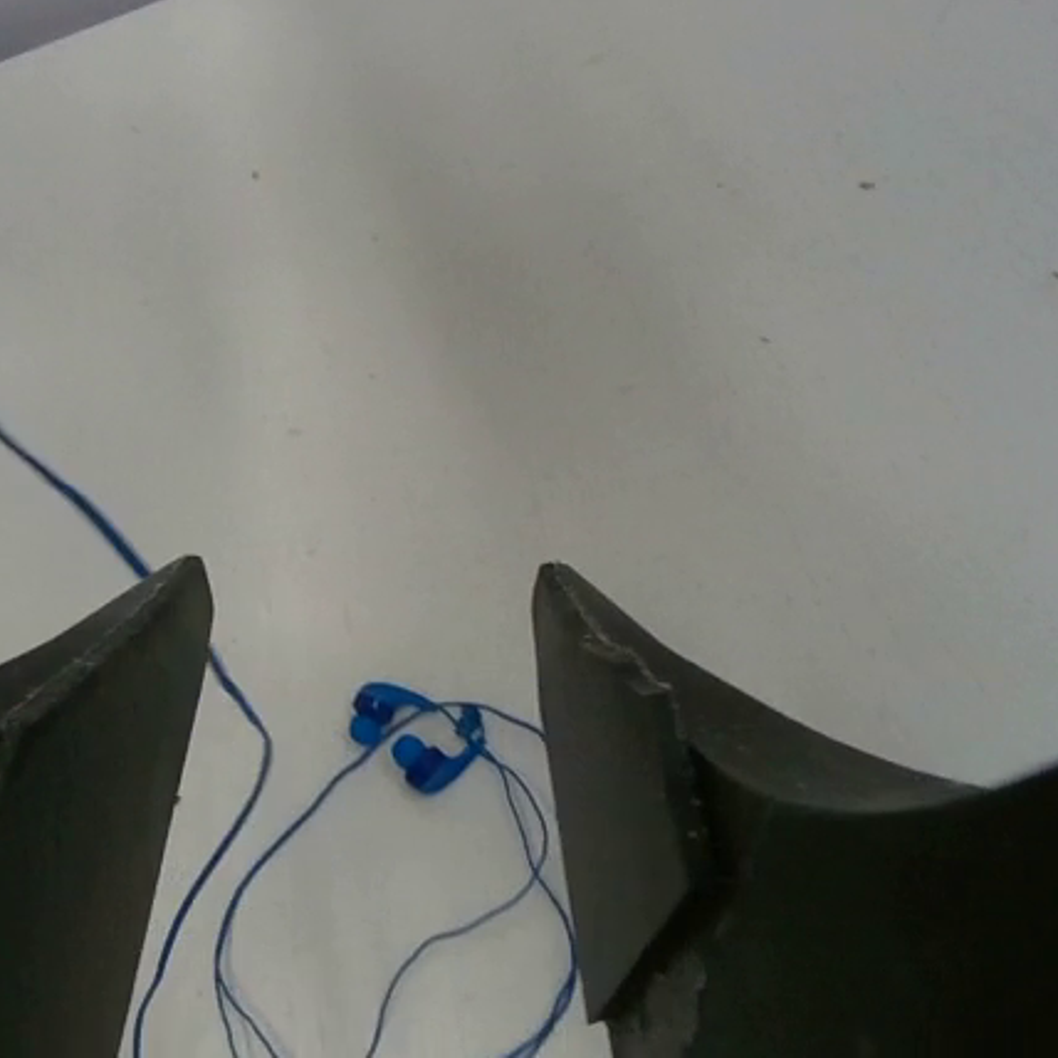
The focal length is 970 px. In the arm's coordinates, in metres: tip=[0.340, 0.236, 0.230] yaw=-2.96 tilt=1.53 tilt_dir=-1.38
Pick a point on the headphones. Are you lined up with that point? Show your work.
Headphones: pixel (428, 767)
Going straight down, the gripper lands at: (529, 906)
Offset right in the image ~ -0.030 m
Offset up in the image ~ 0.045 m
Image right, in the arm's axes = (cos(yaw), sin(yaw)) = (cos(-2.96), sin(-2.96)) = (-0.984, -0.181)
Image up, in the arm's axes = (-sin(yaw), cos(yaw)) = (0.181, -0.984)
Move = offset right * image right + offset up * image up = -0.030 * (-0.984, -0.181) + 0.045 * (0.181, -0.984) = (0.038, -0.039) m
New position = tip + move = (0.340, 0.236) + (0.038, -0.039) = (0.378, 0.197) m
Distance to move = sqrt(0.038**2 + (-0.039)**2) = 0.054 m
Lined up (within 0.02 m)? 0.054 >= 0.02, so no
